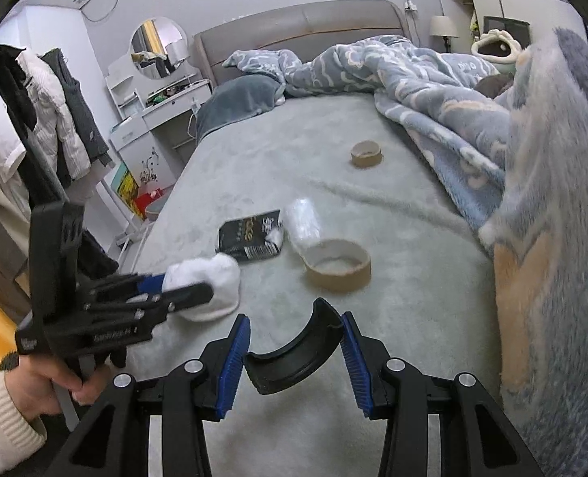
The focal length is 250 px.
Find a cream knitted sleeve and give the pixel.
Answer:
[3, 418]

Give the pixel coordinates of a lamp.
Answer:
(444,26)

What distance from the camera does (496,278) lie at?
0.129m

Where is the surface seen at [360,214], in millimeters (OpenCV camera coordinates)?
(72, -27, 264)

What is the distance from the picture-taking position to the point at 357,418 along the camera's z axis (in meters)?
0.118

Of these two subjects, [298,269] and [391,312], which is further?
[298,269]

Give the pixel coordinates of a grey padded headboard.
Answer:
[303, 25]

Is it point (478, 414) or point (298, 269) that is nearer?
point (478, 414)

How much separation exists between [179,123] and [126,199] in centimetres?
67.6

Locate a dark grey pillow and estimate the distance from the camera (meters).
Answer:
(238,98), 0.909 meters

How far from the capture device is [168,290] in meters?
0.170

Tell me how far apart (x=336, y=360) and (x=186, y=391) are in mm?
119

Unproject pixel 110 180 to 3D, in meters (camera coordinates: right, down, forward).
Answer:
(-1.163, -0.389, 1.247)

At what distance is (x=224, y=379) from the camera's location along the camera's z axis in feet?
0.226

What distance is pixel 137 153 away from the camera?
141.6 cm

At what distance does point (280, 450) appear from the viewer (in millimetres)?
111

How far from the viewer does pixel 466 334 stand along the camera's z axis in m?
0.132

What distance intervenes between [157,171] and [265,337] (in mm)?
1756

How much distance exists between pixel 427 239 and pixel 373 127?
348 millimetres

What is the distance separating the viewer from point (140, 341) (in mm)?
127

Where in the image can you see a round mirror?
(159, 47)

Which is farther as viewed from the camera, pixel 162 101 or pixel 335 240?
pixel 162 101
